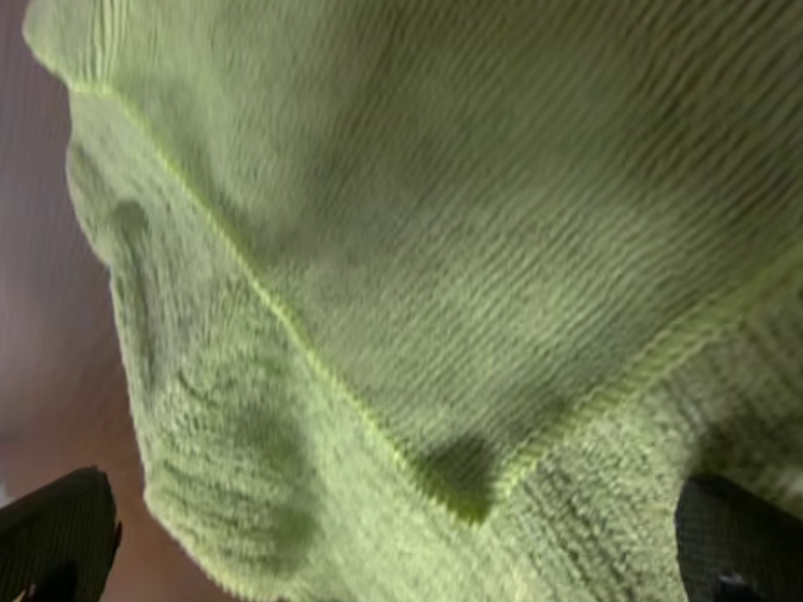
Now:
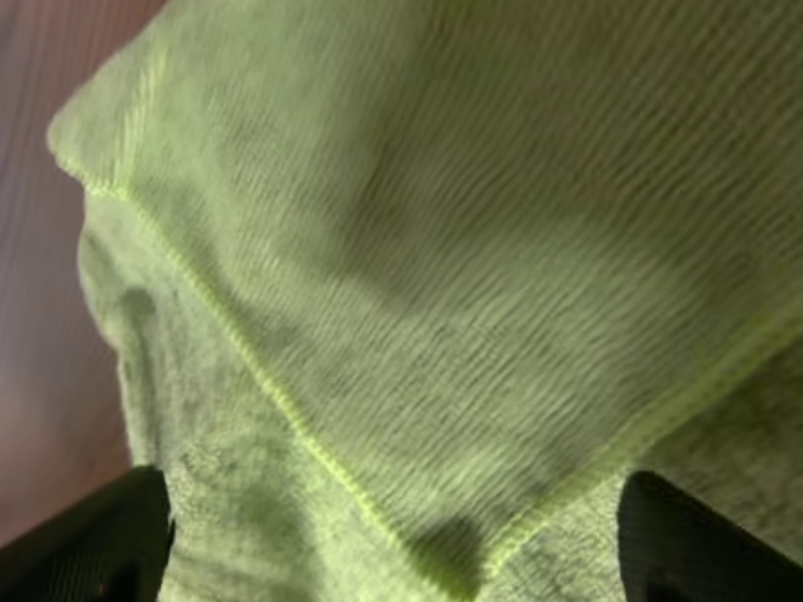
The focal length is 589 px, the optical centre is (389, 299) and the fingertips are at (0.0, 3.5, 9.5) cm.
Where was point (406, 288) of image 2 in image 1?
[419, 180]
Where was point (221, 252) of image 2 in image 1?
[214, 151]
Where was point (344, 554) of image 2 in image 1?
[347, 474]
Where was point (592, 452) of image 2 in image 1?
[624, 362]
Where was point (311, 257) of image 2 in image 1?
[314, 151]
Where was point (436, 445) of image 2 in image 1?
[448, 357]
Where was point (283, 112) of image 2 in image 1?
out of view
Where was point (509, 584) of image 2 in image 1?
[521, 504]
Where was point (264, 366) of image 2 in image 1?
[262, 274]
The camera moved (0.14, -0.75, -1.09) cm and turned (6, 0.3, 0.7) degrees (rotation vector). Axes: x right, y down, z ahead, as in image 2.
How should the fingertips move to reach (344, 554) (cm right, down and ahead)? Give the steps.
Same point in image 1: (347, 474)
Lens distortion: small
Corrected for the turn = (347, 474) rotated by (-6, -0.3, -0.7) degrees = (345, 544)
Disparity in y = 544 - 554 = -10 px
Pixels from centre = 544 - 299 = 245 px
Depth = (focal length · move down - pixels from centre · move ahead) / disparity = (589 · (-0.75) - 245 · (-1.09)) / (-10) = (-441.75 - (-267.05)) / (-10) = -174.7 / (-10) = 17.5 cm
Right of the camera = (x - centre x) · depth / focal length = (344 - 389) · 17.5 / 589 = -1.3 cm
Down from the camera = (y - centre y) · depth / focal length = (554 - 299) · 17.5 / 589 = 7.6 cm
Offset = (right, down, depth) - fingertips = (-1.3, 7.6, 17.5) - (0.0, 3.5, 9.5) = (-1.3, 4.1, 8.0) cm
Is that point where the fingertips would close? no
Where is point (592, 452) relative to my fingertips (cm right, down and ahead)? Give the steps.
Same point in image 1: (624, 362)
Lens distortion: small
Corrected for the turn = (624, 362) rotated by (-6, -0.3, -0.7) degrees = (625, 422)
Disparity in x = 625 - 592 = 33 px
Pixels from centre = 625 - 389 = 236 px
Depth = (focal length · move right - pixels from centre · move ahead) / disparity = (589 · 0.14 - 236 · (-1.09)) / 33 = (82.46 - (-257.24)) / 33 = 339.7 / 33 = 10.3 cm
Right of the camera = (x - centre x) · depth / focal length = (592 - 389) · 10.3 / 589 = 3.5 cm
Down from the camera = (y - centre y) · depth / focal length = (452 - 299) · 10.3 / 589 = 2.7 cm
Offset = (right, down, depth) - fingertips = (3.5, 2.7, 10.3) - (0.0, 3.5, 9.5) = (3.5, -0.8, 0.8) cm
Is that point where the fingertips would close? maybe
